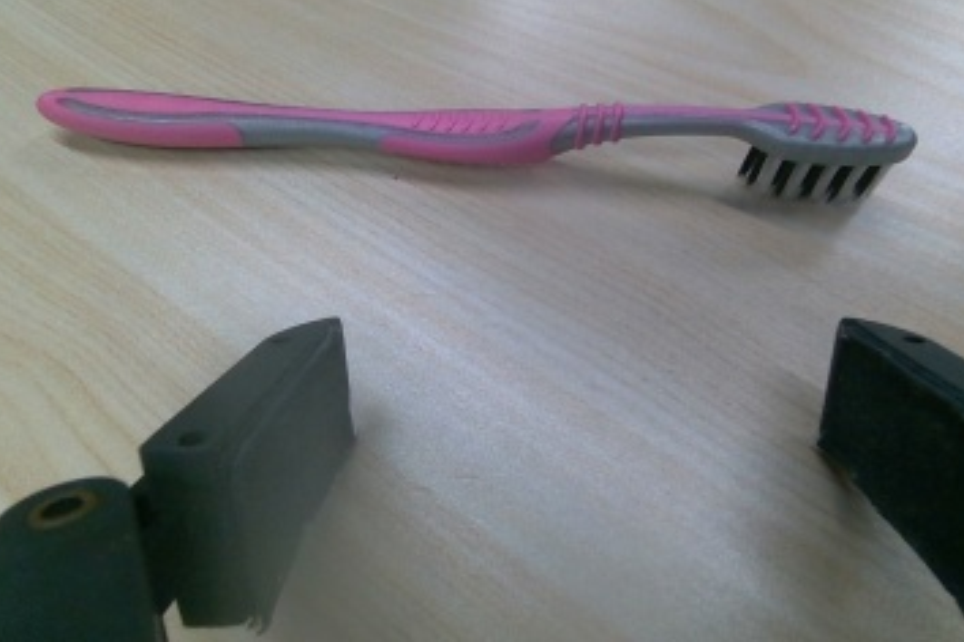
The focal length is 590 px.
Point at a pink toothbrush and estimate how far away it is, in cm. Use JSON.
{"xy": [475, 129], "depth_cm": 12.4}
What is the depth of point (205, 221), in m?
0.124
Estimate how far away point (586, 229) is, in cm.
12.2
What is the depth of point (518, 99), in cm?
14.2
